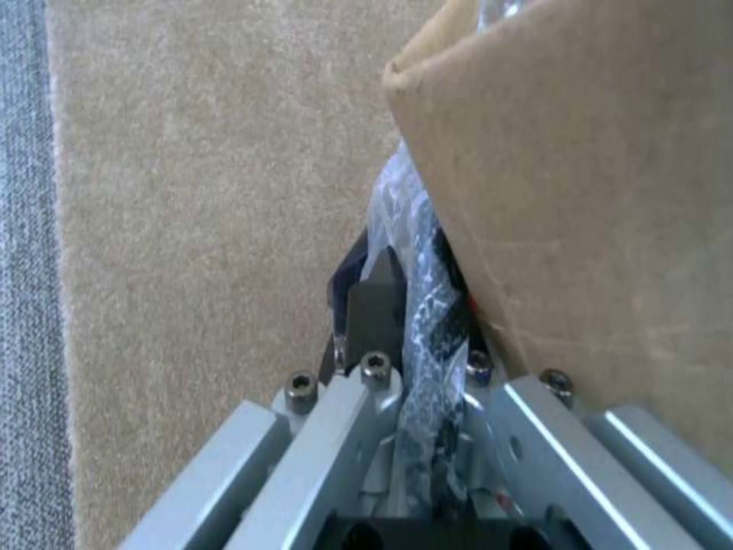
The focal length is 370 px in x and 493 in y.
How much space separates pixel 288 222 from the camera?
42.1 centimetres

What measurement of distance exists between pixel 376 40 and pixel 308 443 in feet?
1.710

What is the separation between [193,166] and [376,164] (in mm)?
213

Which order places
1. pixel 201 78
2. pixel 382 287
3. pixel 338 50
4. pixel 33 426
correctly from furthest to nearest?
pixel 338 50 > pixel 201 78 > pixel 33 426 > pixel 382 287

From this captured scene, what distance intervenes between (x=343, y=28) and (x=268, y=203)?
22.7cm

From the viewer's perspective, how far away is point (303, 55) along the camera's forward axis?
1.579 feet

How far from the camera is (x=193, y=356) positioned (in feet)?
1.186

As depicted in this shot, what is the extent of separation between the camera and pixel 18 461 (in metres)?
0.311

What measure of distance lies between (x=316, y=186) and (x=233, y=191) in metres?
0.094

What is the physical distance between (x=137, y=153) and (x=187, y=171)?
0.052 metres

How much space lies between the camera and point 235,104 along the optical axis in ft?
1.440

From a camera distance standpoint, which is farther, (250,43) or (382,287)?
(250,43)

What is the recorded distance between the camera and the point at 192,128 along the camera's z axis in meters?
0.417

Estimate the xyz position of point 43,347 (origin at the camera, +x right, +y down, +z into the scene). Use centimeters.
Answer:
(-29.3, 4.9, 33.4)

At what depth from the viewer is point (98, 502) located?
0.314 m

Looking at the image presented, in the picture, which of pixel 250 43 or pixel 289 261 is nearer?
pixel 289 261

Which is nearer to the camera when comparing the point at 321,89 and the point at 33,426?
the point at 33,426

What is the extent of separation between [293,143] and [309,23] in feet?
0.474

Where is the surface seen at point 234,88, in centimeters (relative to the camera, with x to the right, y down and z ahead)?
(-15.6, -16.8, 44.4)

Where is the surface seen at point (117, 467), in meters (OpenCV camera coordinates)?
(-0.218, 0.127, 0.324)

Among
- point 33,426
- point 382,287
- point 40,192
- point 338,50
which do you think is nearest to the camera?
point 382,287

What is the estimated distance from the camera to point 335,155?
457 mm

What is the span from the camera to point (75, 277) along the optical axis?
13.80 inches
